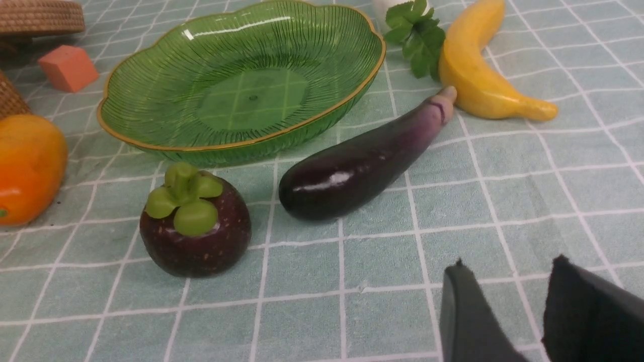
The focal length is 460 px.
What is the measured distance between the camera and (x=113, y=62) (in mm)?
539

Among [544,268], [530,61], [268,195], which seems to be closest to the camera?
[544,268]

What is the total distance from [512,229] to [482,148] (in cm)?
7.6

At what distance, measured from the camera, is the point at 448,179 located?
1.025 feet

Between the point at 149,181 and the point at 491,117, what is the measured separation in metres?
0.27

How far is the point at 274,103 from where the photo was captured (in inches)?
16.42

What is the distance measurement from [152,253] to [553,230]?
234 mm

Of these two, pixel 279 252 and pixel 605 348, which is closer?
pixel 605 348

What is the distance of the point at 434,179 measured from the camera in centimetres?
31.4

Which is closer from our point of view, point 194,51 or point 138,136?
point 138,136

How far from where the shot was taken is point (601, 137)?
1.051ft

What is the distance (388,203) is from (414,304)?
0.254 ft

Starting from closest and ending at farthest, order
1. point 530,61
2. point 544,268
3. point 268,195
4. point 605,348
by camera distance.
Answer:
point 605,348
point 544,268
point 268,195
point 530,61

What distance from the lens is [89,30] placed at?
2.053 ft

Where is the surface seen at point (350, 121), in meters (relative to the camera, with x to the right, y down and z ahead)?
(0.016, -0.056, 0.378)

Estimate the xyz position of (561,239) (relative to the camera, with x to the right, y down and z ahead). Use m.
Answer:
(0.132, 0.029, 0.264)

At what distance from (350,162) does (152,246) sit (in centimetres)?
12.6

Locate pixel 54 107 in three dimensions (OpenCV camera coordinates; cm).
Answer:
(-28.7, -8.4, 47.4)

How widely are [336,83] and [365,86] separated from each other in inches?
2.93

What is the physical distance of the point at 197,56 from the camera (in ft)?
1.56

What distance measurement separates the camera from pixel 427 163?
1.072ft

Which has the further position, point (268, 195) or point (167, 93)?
point (167, 93)

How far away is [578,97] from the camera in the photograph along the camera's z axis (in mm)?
356
